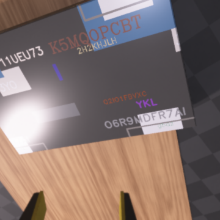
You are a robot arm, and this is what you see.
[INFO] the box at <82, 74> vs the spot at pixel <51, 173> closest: the box at <82, 74>
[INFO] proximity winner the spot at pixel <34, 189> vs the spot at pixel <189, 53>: the spot at pixel <189, 53>
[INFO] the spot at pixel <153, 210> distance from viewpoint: 33.6 cm
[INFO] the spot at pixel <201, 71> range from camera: 21.3 cm
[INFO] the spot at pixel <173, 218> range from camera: 33.7 cm
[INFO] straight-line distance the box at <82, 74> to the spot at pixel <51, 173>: 18.9 cm
